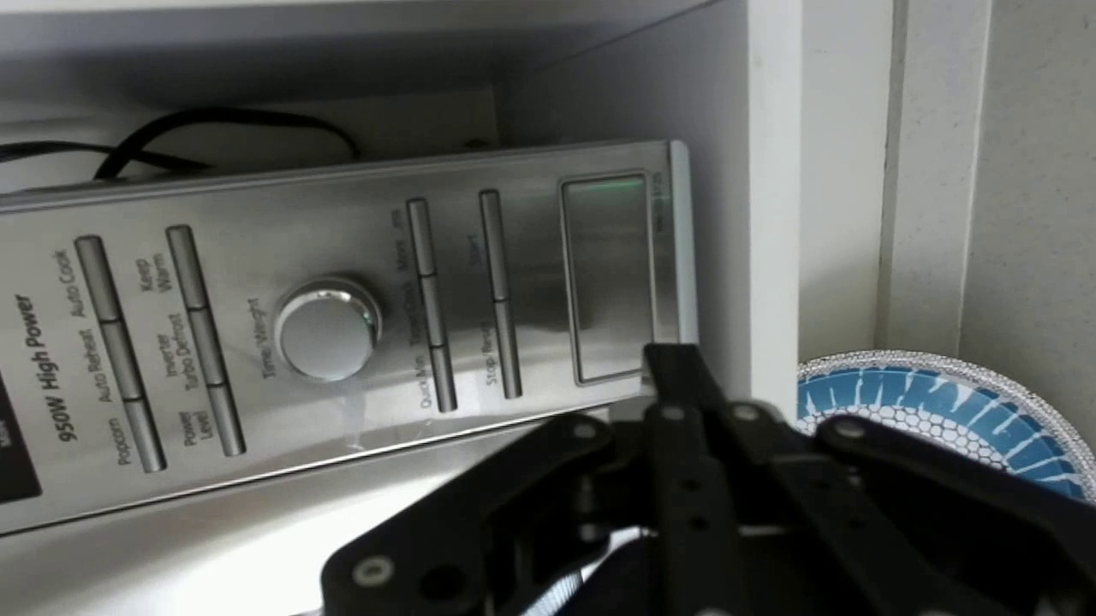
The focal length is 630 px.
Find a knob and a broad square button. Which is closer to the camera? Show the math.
Knob: at (328, 334), depth ~ 17.0 cm
Broad square button: at (609, 277), depth ~ 20.7 cm
Compare the depths: 17.0 < 20.7
Answer: knob
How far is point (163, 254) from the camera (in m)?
0.166
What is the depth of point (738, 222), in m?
0.209
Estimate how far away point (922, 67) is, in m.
0.637
